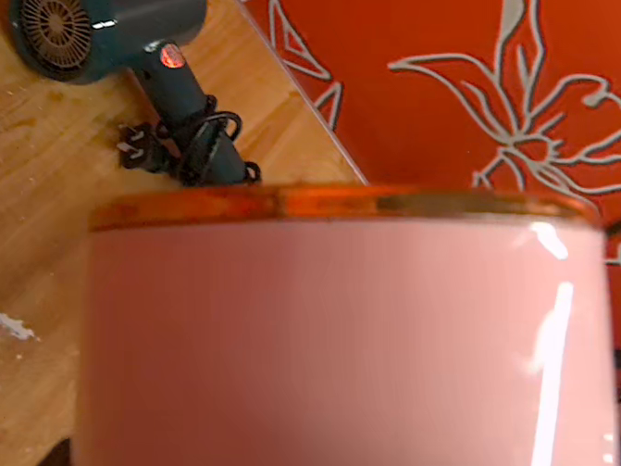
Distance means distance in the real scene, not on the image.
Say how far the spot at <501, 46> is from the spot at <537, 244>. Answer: About 61.4 cm.
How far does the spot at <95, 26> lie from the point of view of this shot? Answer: About 34.9 cm.
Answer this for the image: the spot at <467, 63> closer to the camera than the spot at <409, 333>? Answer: Nope.
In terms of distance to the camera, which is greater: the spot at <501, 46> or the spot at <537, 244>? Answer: The spot at <501, 46>.
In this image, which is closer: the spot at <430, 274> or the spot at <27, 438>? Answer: The spot at <430, 274>.
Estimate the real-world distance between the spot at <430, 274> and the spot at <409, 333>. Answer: About 0.6 cm.
